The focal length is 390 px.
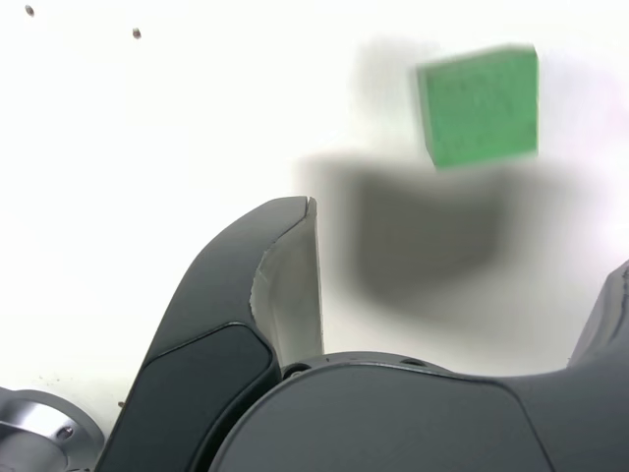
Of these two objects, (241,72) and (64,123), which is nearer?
(241,72)

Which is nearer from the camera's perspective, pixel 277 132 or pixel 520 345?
pixel 277 132

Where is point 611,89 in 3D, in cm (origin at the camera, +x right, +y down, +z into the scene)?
(13.8, -6.7, 17.5)

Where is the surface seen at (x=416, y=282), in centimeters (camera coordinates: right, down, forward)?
(6.5, 2.9, 23.8)

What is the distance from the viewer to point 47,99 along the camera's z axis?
218 mm

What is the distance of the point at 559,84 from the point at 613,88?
23mm

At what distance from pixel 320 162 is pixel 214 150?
61mm

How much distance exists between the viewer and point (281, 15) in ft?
0.594

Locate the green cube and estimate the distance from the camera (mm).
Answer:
[480,104], 152 mm

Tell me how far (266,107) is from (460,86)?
3.84 inches

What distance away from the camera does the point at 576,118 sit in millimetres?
182

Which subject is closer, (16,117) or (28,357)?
(16,117)

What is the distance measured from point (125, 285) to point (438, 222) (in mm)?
219

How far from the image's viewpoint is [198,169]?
0.225 meters

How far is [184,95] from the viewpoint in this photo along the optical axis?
0.675 feet

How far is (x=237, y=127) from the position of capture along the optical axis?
21.0cm

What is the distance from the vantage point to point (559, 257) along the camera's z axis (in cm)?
21.6

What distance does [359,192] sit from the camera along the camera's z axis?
0.217 meters
